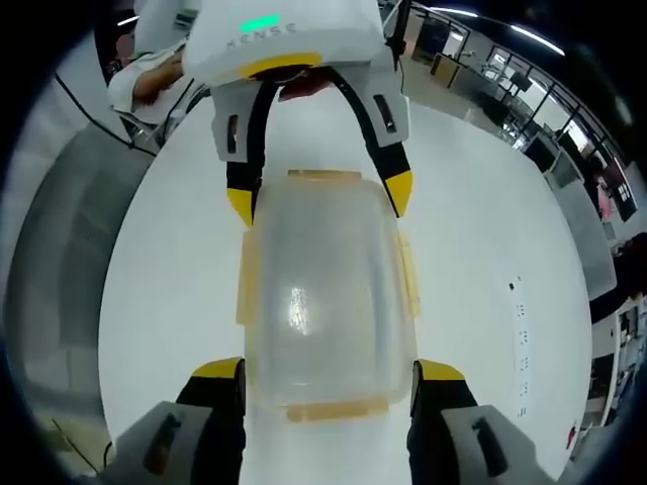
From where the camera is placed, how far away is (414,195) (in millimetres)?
263

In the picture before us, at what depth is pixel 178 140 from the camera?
0.290 metres

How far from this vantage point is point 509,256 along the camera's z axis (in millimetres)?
241

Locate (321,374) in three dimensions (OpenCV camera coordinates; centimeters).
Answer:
(-0.2, 8.6, 14.2)

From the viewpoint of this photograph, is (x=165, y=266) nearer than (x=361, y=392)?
No

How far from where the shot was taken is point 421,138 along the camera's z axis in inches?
12.95

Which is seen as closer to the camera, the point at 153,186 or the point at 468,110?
the point at 153,186

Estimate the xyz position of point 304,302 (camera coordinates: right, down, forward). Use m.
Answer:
(-0.016, 0.034, 0.161)

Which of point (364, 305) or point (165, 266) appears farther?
point (165, 266)

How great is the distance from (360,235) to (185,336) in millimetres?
197

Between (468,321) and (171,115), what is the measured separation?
906 mm

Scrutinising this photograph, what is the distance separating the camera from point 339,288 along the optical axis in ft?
0.549

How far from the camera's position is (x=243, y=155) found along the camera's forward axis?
124mm

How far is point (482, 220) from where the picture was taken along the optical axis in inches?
10.28

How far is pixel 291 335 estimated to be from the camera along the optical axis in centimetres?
15.0

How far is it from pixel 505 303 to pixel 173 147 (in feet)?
1.967

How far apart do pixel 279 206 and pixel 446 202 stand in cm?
23.5
